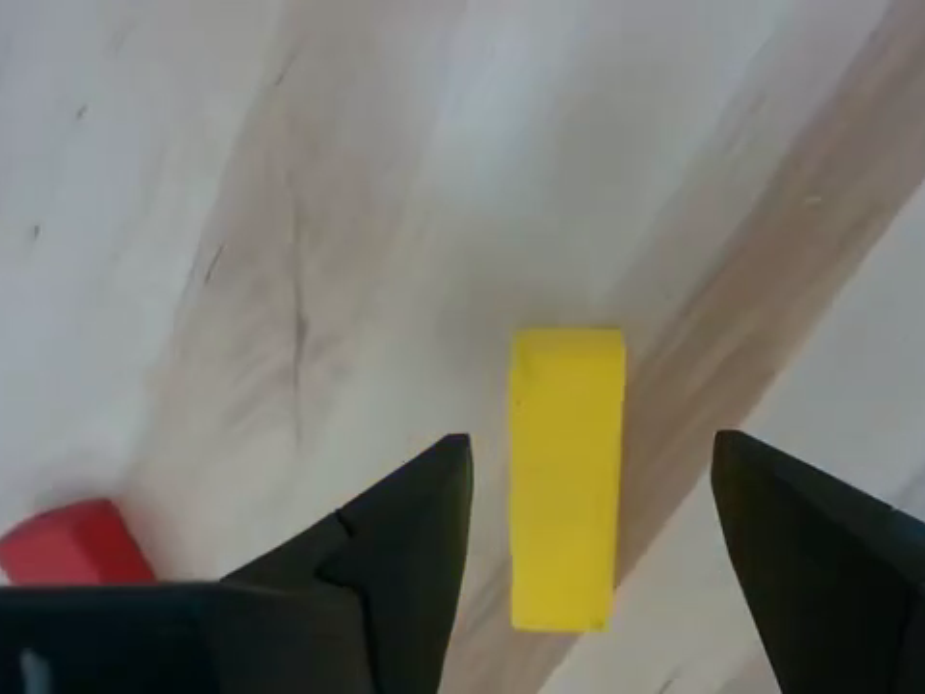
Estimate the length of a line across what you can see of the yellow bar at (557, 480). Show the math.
Physical size ~ 2.3 cm
Endpoints: (509, 480), (619, 480)
Apparent size = 619 - 509 = 110 px
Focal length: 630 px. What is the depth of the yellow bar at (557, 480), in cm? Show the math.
Distance from the camera = focal length * physical size / apparent size = 630 * 2.3 / 110 = 13.2 cm
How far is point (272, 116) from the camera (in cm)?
13.4
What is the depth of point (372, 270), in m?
0.144
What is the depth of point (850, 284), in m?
0.138
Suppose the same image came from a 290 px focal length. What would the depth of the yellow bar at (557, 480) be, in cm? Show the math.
Distance from the camera = focal length * physical size / apparent size = 290 * 2.3 / 110 = 6.1 cm
